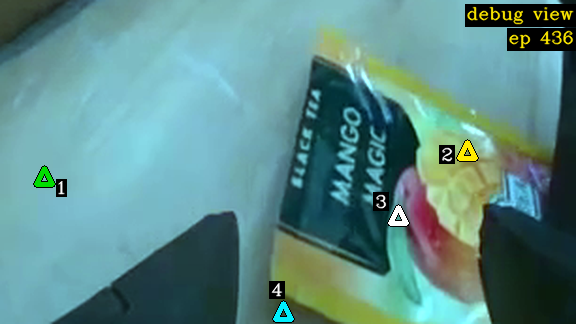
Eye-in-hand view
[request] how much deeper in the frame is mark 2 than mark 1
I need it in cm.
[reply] 4.1
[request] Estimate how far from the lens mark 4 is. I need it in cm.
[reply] 11.6
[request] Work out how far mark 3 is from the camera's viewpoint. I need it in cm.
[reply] 13.5
